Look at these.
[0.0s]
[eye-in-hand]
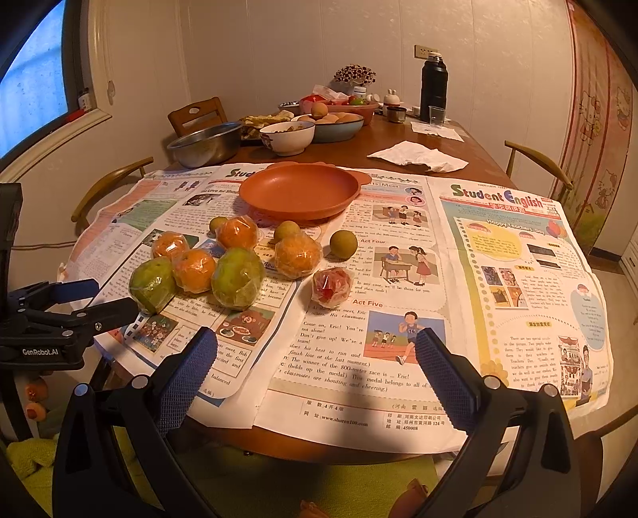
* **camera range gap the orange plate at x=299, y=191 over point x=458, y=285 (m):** 0.127
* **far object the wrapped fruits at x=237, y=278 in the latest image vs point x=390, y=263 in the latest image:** point x=390, y=263 in the latest image
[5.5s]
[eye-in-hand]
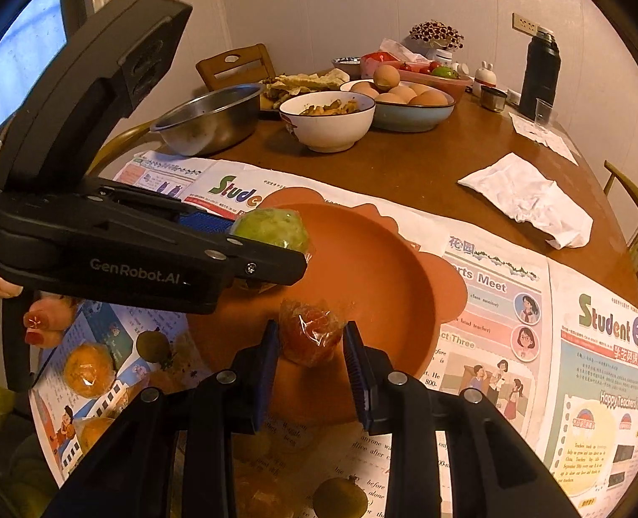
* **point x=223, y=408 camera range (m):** 0.063
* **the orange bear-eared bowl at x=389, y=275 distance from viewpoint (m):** 0.155
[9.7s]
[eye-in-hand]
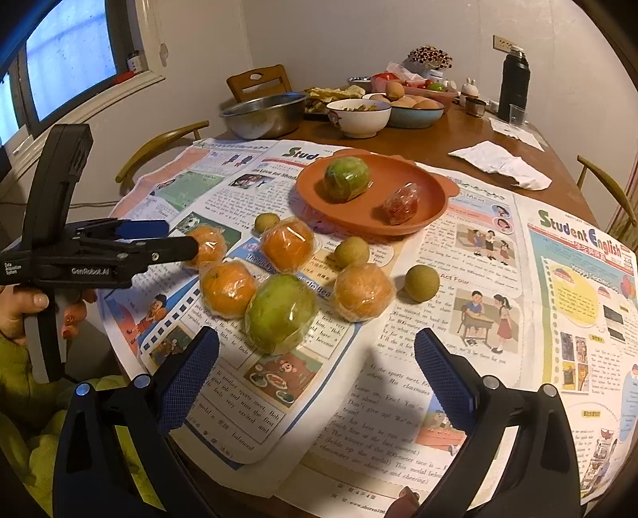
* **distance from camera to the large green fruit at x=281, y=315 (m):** 0.131
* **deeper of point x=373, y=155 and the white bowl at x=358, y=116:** white bowl at x=358, y=116
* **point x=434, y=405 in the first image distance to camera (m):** 0.122
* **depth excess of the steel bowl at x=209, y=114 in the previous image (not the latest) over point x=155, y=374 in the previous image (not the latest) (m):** 0.151
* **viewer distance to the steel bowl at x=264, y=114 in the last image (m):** 0.363
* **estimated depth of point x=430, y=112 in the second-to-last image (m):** 0.277
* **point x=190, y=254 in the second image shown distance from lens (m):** 0.064
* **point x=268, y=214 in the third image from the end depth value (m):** 0.258
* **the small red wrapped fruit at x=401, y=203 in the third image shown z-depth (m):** 0.200
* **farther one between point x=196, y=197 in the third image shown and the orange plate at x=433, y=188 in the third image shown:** point x=196, y=197 in the third image shown
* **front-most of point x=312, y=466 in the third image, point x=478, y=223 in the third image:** point x=312, y=466 in the third image
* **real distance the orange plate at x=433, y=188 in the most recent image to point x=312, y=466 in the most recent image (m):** 0.258
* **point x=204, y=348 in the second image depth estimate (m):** 0.122
